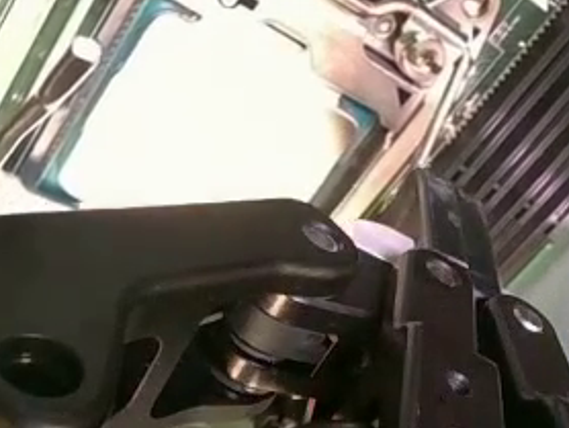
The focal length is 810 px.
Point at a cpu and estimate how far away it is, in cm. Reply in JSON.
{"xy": [213, 109], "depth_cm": 13.8}
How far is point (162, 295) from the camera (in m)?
0.09
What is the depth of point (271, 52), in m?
0.14
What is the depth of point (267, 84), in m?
0.14
